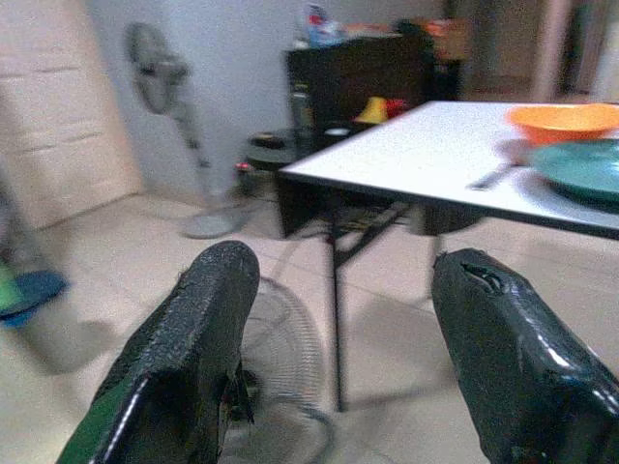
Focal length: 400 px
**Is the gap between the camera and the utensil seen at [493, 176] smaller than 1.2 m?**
yes

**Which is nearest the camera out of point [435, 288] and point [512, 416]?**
point [512, 416]

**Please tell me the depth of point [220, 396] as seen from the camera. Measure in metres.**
approximately 0.064 m

